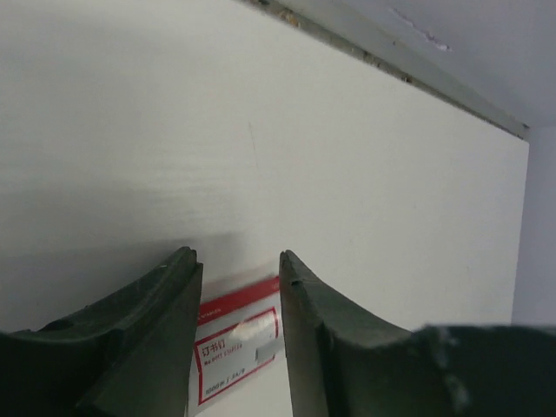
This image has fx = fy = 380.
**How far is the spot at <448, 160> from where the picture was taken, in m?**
approximately 0.351 metres

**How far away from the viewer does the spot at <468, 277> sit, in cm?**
approximately 43.1 centimetres

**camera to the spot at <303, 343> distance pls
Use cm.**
approximately 7.9 centimetres

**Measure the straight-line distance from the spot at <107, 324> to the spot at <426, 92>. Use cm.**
approximately 30.0 centimetres

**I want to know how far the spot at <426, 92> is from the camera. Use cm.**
approximately 30.5 centimetres

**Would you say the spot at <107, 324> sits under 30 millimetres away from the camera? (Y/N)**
N

